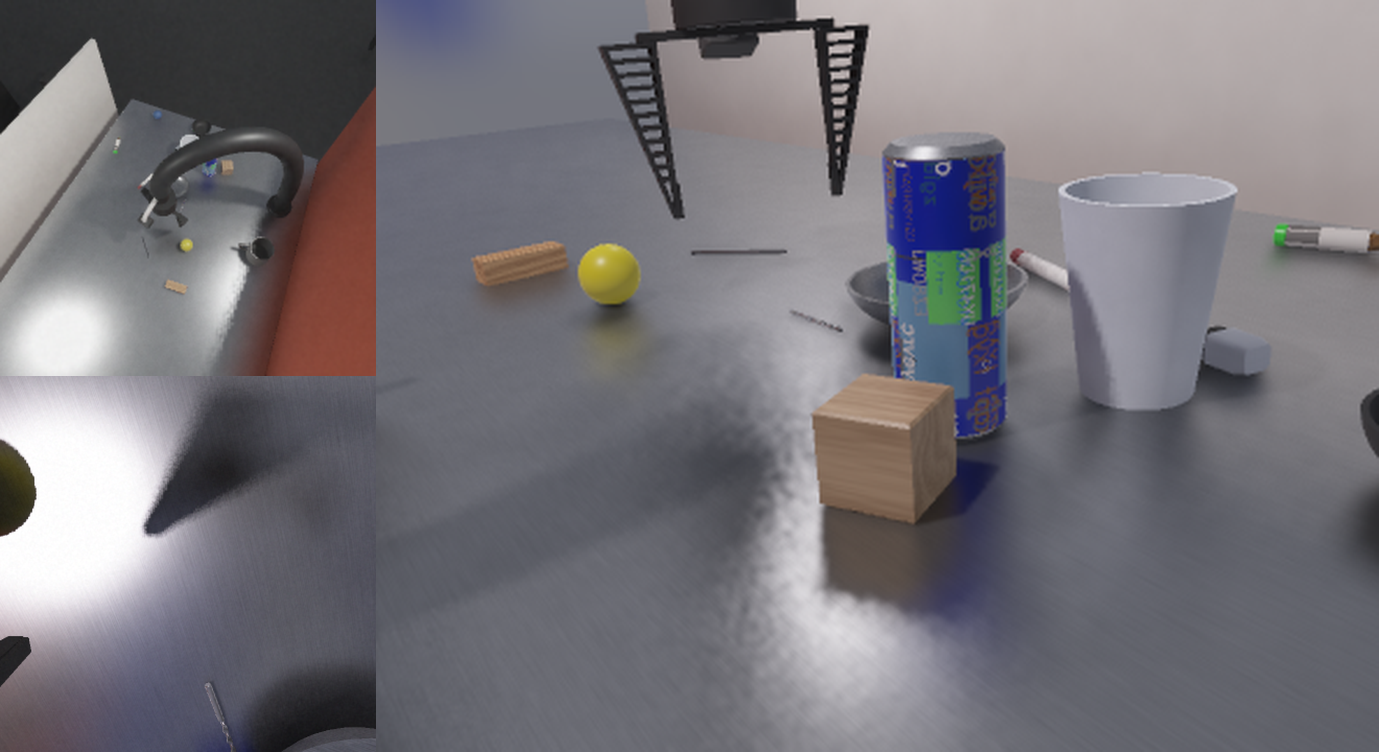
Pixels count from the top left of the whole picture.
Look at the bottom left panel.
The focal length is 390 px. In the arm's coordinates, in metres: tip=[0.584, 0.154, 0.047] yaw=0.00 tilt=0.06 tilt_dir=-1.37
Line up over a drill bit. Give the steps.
Drill bit: pixel (219, 714)
Going straight down, the gripper lands at: (213, 568)
Gap right in the picture: about 0.004 m
Gap up in the picture: about -0.086 m
Picture right, in the arm's axes = (cos(yaw), sin(yaw)) = (cos(0.00), sin(0.00)) = (1.000, 0.000)
Picture up, in the arm's axes = (-sin(yaw), cos(yaw)) = (0.000, 1.000)
Move = gap right * picture right + gap up * picture up = 0.004 * (1.000, 0.000) + (-0.086) * (0.000, 1.000) = (0.004, -0.086) m
Goal = tip + move = (0.584, 0.154) + (0.004, -0.086) = (0.588, 0.068) m
Distance to move = sqrt(0.004^2 + (-0.086)^2) = 0.086 m
Already lined up (within 0.02 m)? 0.086 >= 0.02, so no
